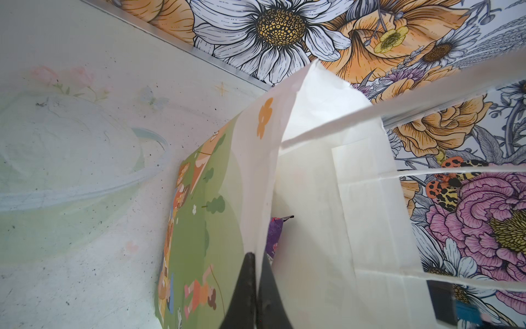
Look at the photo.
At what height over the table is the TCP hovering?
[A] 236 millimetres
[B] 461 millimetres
A
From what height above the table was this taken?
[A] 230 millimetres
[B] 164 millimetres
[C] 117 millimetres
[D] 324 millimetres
D
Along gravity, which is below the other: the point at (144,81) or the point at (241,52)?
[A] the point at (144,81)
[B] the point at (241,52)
A
